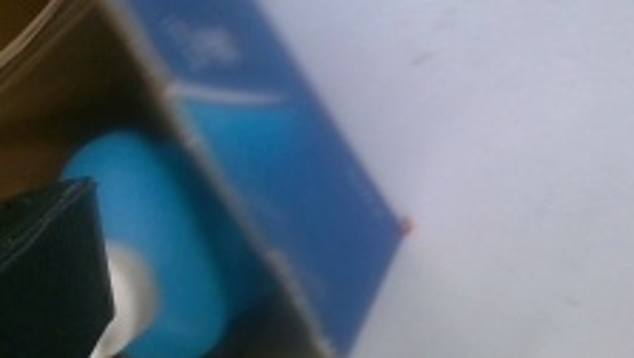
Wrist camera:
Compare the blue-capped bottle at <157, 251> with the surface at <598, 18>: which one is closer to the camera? the blue-capped bottle at <157, 251>
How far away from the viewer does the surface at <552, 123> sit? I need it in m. 0.321 m
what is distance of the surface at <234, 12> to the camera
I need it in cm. 29.9 cm
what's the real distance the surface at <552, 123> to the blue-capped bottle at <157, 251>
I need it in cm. 22.1 cm
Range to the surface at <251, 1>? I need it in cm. 33.6 cm
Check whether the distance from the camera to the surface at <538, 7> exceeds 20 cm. yes
